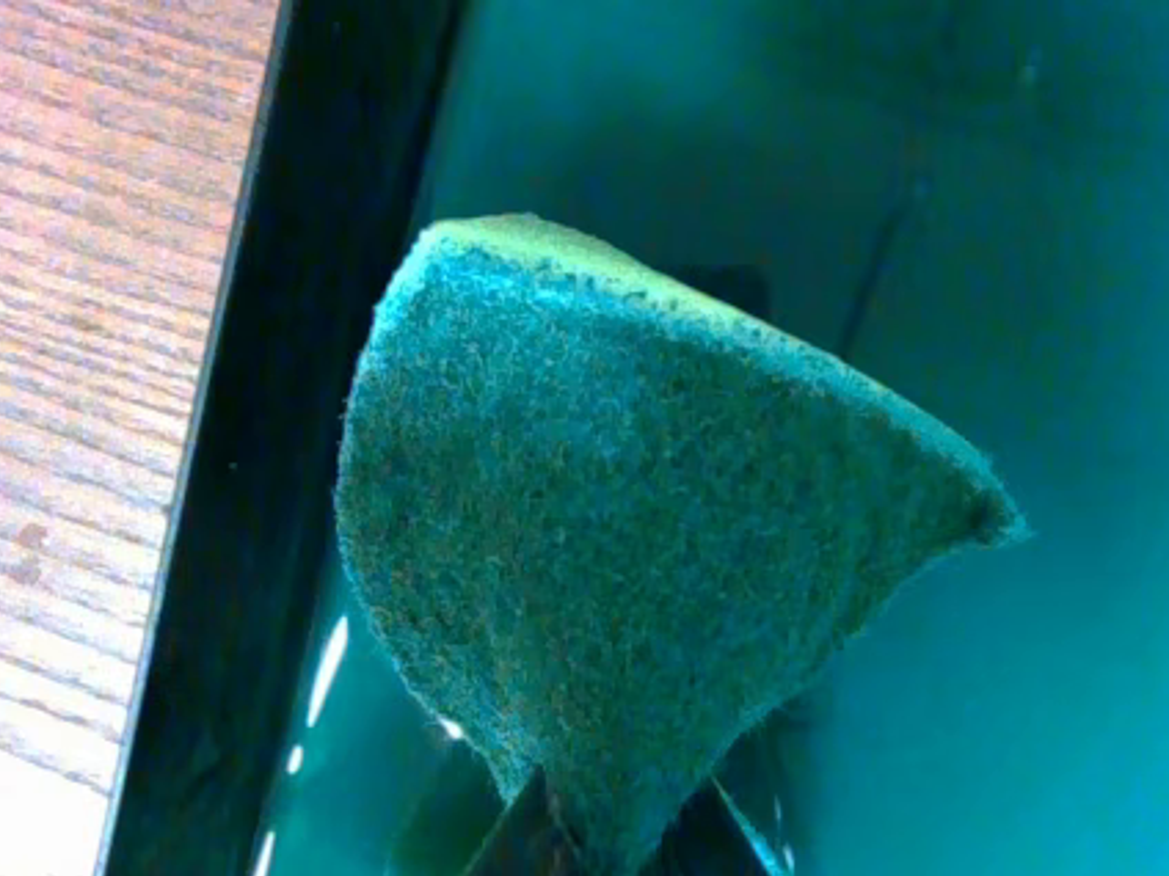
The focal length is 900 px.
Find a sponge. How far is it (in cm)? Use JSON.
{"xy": [646, 497], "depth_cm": 8.0}
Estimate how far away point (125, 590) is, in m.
0.140
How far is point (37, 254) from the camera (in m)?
0.132
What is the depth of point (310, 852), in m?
0.145
